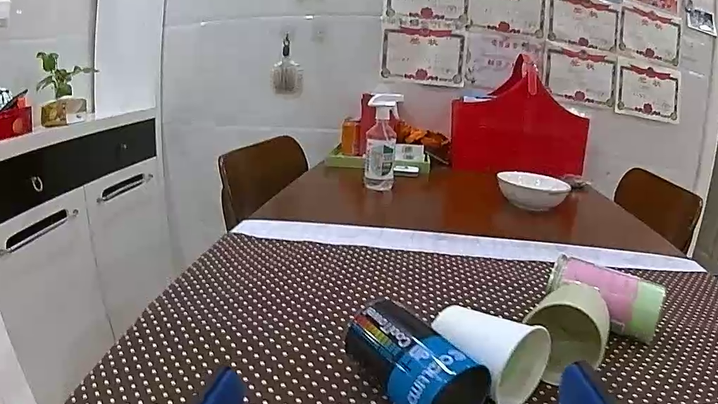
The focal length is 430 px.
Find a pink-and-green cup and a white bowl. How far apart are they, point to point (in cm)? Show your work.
Pink-and-green cup: pixel (614, 290), depth ≈ 42.9 cm
White bowl: pixel (532, 190), depth ≈ 87.6 cm
Offset across the image ≈ 17.7 cm
Depth offset = 87.6 - 42.9 = 44.7 cm
Straight-line distance = √(offset across the image² + depth offset²) = √(17.7² + 44.7²) = 48.1 cm
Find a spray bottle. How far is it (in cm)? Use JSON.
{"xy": [380, 147], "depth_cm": 94.2}
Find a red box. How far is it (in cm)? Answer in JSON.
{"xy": [518, 127], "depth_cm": 120.8}
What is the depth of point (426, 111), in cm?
139.8
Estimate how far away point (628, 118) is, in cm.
135.3
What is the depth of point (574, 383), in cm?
10.3
